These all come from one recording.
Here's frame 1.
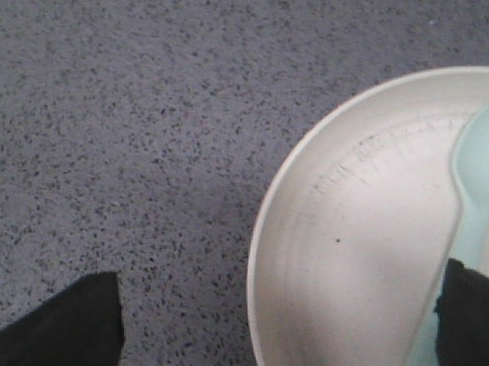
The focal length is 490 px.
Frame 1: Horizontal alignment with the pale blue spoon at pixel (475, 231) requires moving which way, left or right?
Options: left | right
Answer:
right
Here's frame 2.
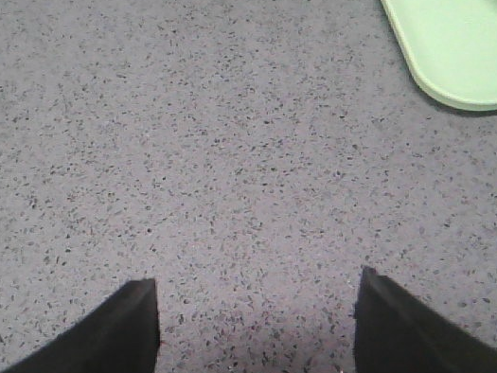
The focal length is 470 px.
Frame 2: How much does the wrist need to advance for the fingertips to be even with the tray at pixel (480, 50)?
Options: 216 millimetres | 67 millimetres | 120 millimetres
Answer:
216 millimetres
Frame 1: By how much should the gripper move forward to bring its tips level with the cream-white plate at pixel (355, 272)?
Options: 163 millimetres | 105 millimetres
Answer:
105 millimetres
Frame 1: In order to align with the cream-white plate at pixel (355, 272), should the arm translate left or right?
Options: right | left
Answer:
right
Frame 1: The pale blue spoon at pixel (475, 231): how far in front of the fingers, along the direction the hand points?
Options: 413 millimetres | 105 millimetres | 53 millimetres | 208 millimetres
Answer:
105 millimetres
